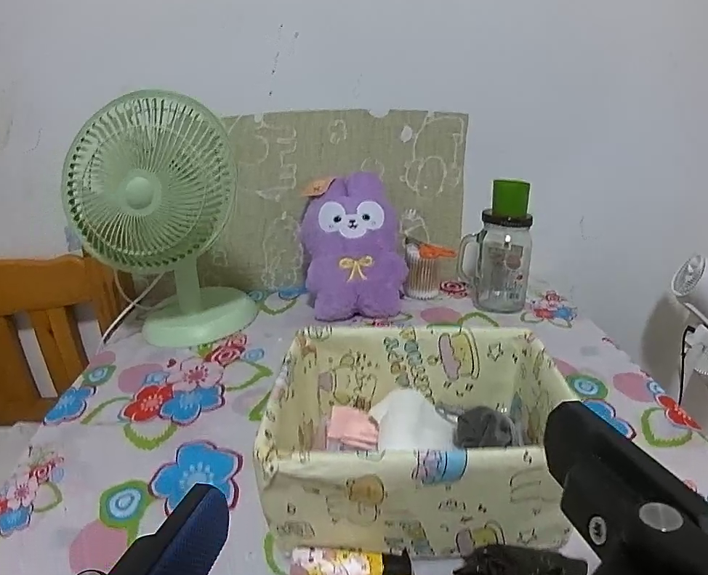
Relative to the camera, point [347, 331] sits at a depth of 13.7 in.
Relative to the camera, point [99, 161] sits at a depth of 16.6 in.
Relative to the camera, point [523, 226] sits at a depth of 22.1 in.
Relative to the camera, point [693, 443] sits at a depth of 12.4 in.
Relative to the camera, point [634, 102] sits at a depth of 24.9 in.
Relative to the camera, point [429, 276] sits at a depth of 25.5 in.
